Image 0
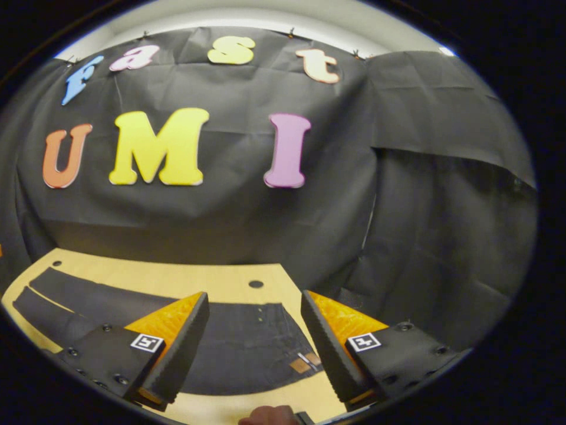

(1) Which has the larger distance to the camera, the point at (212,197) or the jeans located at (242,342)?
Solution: the point at (212,197)
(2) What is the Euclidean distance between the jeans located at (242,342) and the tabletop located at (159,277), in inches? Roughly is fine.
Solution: ~15 inches
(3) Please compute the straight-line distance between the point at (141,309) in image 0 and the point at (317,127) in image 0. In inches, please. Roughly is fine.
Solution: ~35 inches
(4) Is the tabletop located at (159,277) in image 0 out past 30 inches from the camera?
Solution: no
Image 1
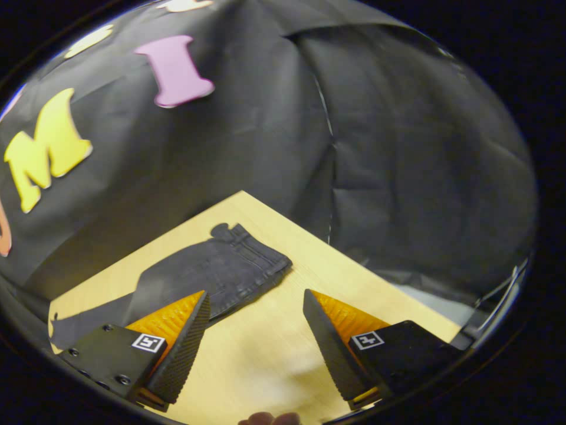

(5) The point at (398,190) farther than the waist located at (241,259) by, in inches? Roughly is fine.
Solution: ~13 inches
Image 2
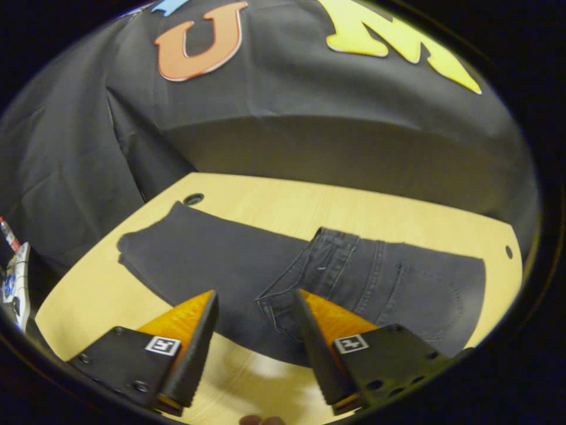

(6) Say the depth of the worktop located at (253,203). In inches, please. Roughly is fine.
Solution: ~16 inches
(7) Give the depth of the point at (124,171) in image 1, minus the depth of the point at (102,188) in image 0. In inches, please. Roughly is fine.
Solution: -3 inches
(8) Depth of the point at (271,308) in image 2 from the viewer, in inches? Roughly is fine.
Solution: ~7 inches
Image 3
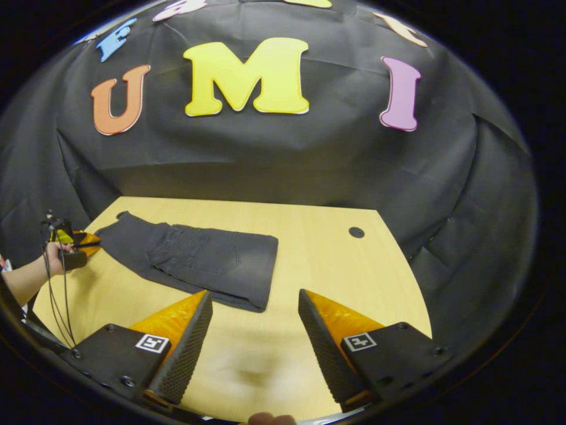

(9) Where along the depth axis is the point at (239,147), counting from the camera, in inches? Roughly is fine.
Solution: ~21 inches
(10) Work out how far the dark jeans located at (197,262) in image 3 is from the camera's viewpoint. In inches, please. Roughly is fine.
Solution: ~16 inches
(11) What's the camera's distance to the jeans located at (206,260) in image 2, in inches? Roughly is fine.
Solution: ~10 inches
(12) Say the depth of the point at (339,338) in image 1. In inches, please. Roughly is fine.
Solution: ~3 inches
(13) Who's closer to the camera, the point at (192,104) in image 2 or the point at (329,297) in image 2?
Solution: the point at (329,297) in image 2
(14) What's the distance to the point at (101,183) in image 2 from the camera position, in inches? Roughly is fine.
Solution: ~20 inches
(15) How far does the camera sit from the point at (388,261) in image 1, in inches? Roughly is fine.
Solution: ~35 inches
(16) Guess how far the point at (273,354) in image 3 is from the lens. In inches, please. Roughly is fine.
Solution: ~10 inches
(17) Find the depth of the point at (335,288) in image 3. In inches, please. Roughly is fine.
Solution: ~16 inches
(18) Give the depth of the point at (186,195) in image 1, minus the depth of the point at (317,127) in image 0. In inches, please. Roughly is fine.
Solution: -6 inches
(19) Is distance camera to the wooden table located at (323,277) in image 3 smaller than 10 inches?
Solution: no
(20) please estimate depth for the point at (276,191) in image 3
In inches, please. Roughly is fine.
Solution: ~26 inches
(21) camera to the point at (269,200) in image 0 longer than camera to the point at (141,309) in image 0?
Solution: yes
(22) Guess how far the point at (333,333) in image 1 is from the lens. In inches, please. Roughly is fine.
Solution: ~3 inches
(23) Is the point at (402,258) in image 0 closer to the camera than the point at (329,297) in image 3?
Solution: no
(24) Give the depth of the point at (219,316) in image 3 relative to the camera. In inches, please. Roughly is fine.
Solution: ~12 inches
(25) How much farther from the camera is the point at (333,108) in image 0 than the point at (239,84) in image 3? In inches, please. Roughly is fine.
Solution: 9 inches
